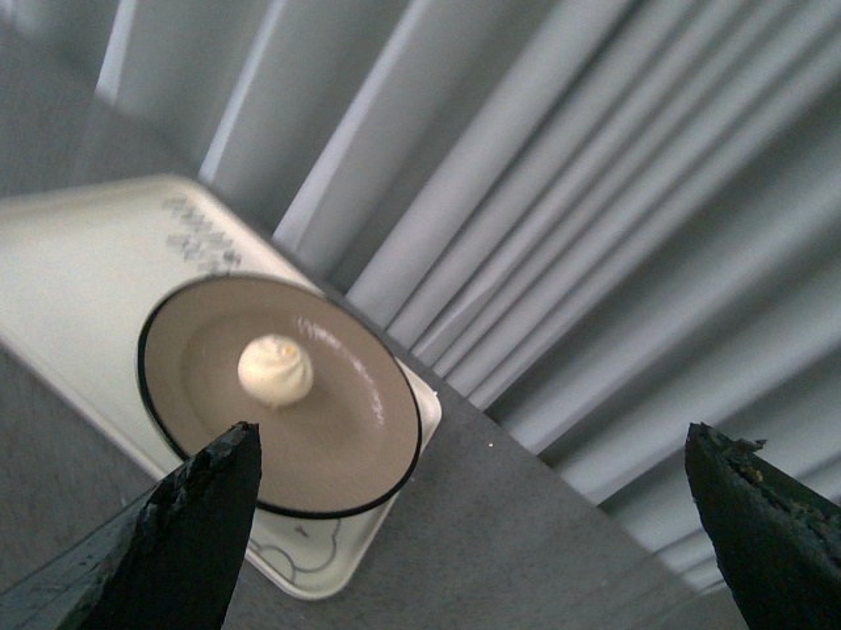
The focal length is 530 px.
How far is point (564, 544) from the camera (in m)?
0.54
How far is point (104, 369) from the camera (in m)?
0.35
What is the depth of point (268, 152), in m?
0.58
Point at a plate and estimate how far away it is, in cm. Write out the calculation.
Pixel: (343, 446)
Edge pixels: (152, 313), (408, 476)
Size in the image = √((408 - 152)² + (476 - 313)²) = 303 px
True size ≈ 21.4 cm
Depth = focal length × true size / size in the image = 530 × 21.4 / 303 = 37.4 cm
